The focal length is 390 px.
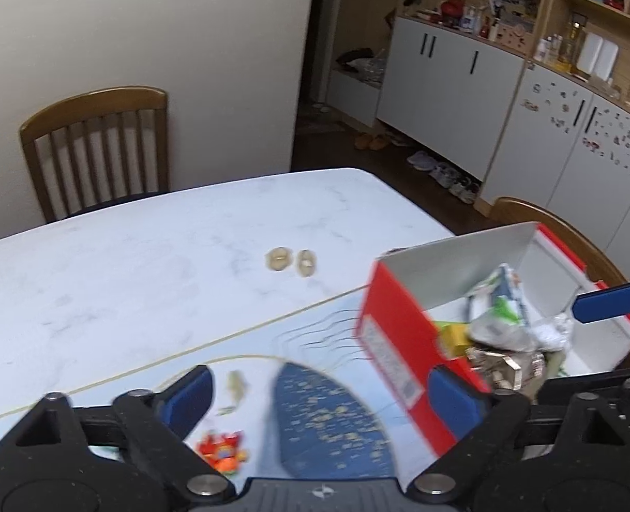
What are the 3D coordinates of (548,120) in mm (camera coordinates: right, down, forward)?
(1185, -712, 1639)

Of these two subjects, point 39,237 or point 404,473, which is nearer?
point 404,473

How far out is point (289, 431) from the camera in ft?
1.053

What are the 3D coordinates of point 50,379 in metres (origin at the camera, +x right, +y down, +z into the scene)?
(-0.270, 0.121, 0.311)

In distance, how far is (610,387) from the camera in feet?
0.425

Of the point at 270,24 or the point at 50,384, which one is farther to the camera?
the point at 270,24

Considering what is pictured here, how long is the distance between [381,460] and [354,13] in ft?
10.379

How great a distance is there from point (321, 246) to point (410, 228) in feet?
0.517

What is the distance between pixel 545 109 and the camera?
64.10 inches

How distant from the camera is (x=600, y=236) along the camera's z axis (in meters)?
1.547

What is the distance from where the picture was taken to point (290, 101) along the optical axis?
137.1cm

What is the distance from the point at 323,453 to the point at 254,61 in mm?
1232

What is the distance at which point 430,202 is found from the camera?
222.6 centimetres

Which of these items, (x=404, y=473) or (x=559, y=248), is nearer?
(x=404, y=473)

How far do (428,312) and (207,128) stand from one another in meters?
1.073

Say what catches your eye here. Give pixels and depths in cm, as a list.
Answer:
- open red-and-white box (399,342): 34.1 cm
- blue-patterned mat (331,425): 33.0 cm
- red-orange keychain toy (223,451): 28.2 cm

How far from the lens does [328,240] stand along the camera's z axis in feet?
1.780

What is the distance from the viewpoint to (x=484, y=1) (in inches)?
76.67
